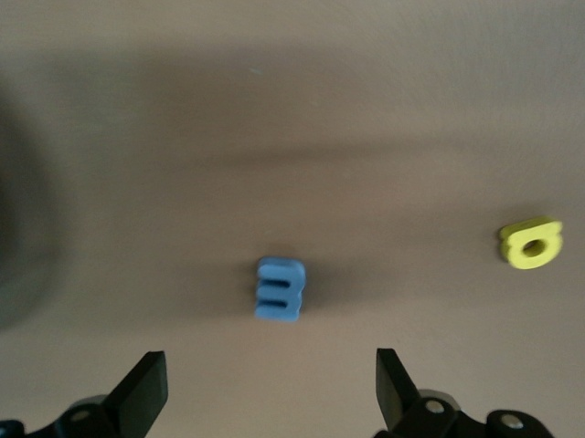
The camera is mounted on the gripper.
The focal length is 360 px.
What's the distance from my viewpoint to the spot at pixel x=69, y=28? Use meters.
0.135

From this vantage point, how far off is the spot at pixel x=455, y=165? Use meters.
0.160

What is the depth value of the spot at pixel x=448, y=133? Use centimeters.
15.3

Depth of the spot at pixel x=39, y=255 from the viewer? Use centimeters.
18.3

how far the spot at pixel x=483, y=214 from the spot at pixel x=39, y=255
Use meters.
0.226

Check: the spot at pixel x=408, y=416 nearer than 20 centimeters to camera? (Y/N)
Y.

